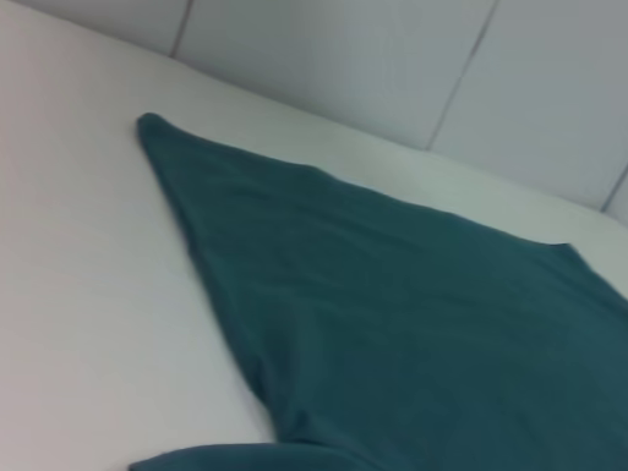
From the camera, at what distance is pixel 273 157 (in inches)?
29.71

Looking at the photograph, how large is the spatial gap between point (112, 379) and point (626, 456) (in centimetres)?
31.9

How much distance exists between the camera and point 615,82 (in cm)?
119.0

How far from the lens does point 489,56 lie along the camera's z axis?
1094mm

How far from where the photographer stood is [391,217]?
0.724m

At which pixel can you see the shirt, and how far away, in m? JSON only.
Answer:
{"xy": [465, 327], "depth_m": 0.544}

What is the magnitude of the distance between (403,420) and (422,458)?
29 mm

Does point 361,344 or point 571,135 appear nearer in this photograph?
point 361,344

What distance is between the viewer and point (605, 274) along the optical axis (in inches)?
35.11

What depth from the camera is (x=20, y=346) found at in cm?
32.2

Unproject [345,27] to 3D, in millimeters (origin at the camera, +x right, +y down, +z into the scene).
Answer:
(43, -278, 1009)

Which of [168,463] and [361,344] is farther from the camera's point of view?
[361,344]

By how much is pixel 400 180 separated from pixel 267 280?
0.450 m

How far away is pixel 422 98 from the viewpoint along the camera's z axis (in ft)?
3.576

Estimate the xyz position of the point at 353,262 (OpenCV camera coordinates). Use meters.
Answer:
(0.030, 0.021, 0.574)

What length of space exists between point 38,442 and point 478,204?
0.745m

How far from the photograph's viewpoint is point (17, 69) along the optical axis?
67.5cm

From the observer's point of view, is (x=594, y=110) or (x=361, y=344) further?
(x=594, y=110)
